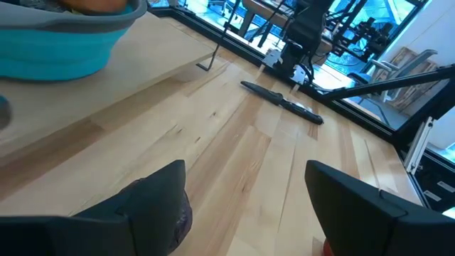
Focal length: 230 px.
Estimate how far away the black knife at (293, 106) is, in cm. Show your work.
Real size ≈ 20.3 cm
Opposite edges: (241, 81), (323, 121)
Size in pixels = √((323 - 241)² + (121 - 81)²) = 91 px
Distance = focal length · real size / size in pixels = 230 · 20.3 / 91 = 51.3 cm
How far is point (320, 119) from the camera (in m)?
0.512
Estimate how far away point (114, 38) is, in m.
0.216
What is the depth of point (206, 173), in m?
0.277
